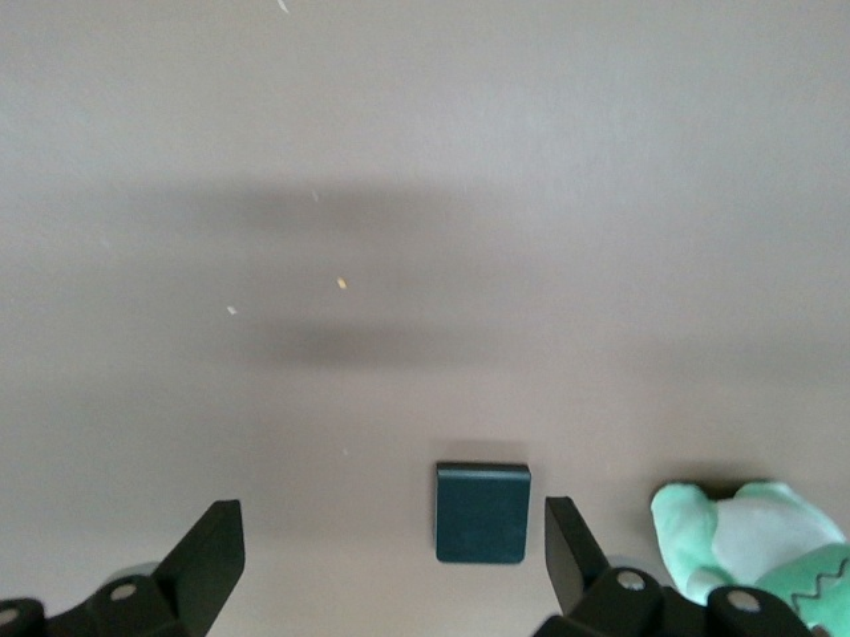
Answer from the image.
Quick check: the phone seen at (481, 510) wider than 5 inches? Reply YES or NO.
NO
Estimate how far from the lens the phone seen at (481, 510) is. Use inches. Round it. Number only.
16
